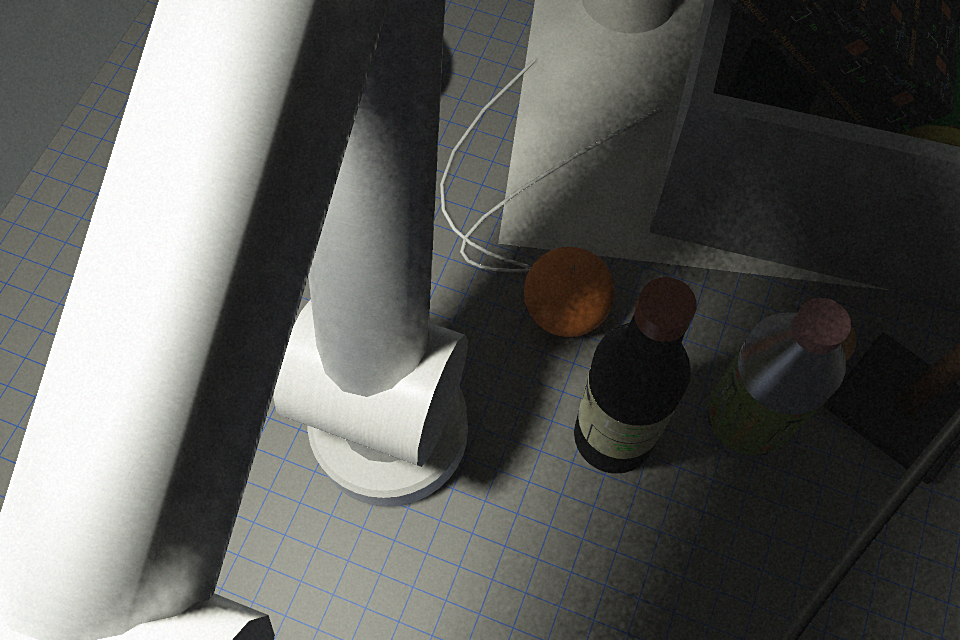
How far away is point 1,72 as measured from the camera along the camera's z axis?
1.623 meters

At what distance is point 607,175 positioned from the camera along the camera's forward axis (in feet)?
2.604

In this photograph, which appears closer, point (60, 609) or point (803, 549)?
point (60, 609)

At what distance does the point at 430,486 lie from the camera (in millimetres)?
662

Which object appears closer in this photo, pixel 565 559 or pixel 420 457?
pixel 420 457

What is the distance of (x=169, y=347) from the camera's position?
0.263m

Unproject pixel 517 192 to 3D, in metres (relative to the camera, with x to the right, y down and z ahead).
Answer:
(0.031, -0.106, 0.784)

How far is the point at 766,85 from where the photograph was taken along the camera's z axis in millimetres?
780

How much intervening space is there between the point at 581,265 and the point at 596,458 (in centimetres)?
14.0

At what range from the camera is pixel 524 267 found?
0.757 m

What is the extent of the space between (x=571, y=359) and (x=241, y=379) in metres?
0.472

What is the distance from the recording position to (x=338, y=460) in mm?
659

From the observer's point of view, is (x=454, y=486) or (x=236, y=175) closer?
(x=236, y=175)

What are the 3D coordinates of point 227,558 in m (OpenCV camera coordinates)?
(-0.179, 0.169, 0.667)

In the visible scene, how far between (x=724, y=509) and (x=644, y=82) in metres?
0.381

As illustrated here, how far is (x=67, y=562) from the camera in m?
0.259

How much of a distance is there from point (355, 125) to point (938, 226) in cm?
46.0
